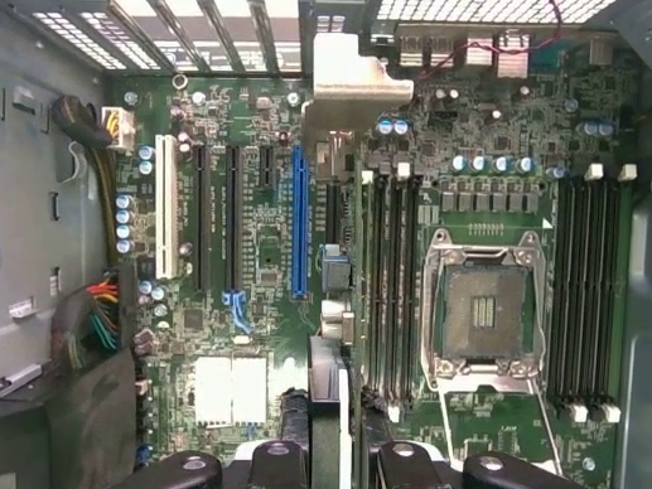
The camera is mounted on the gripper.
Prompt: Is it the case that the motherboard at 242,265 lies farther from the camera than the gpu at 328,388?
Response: Yes

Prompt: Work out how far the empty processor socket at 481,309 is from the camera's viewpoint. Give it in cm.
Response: 31.4 cm

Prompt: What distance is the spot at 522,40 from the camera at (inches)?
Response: 11.0 in

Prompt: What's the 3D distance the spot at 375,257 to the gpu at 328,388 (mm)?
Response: 179 mm

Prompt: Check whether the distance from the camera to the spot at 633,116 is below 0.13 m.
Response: No

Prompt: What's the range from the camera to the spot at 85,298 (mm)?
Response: 254 mm

